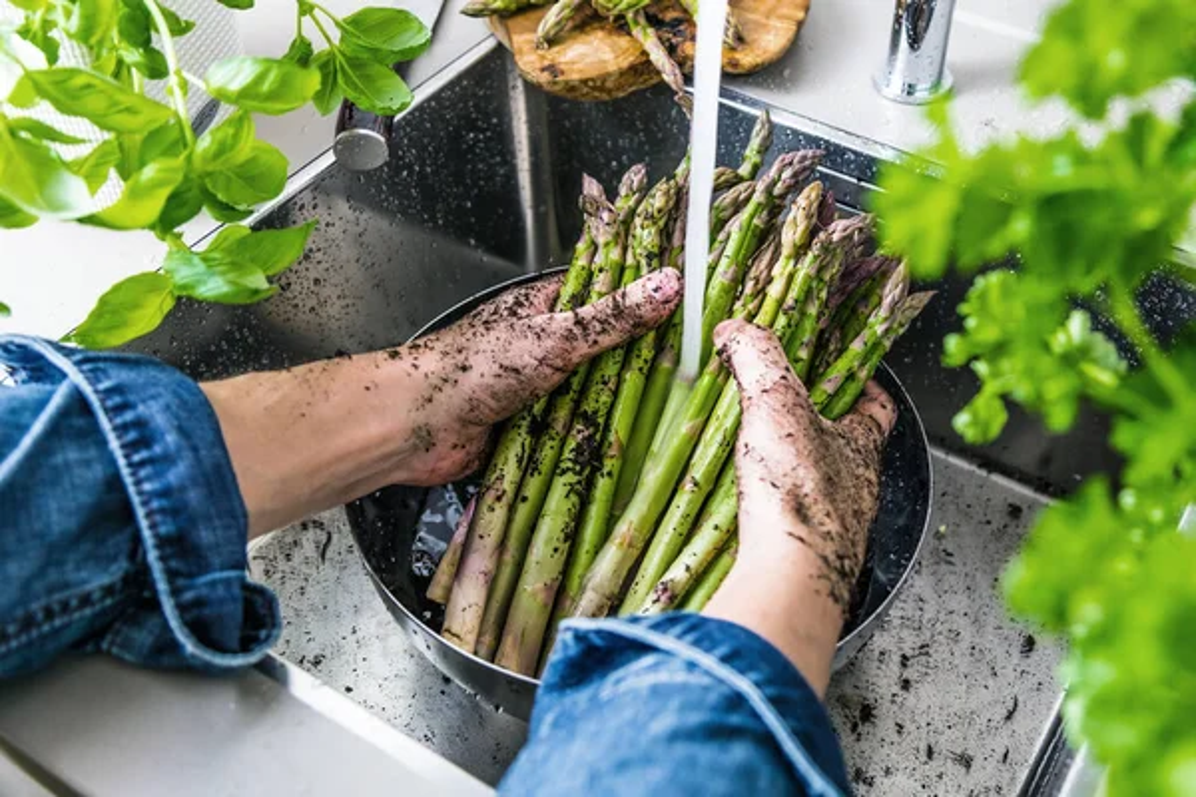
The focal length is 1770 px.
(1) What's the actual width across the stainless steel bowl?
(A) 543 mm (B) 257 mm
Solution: (B)
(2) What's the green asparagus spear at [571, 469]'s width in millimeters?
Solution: 13 mm.
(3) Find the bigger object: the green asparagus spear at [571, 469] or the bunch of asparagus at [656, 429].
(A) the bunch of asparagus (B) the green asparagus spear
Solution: (A)
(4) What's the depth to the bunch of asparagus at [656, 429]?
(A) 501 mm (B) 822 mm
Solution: (B)
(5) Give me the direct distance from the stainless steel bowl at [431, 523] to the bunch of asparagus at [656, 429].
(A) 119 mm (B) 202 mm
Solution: (A)
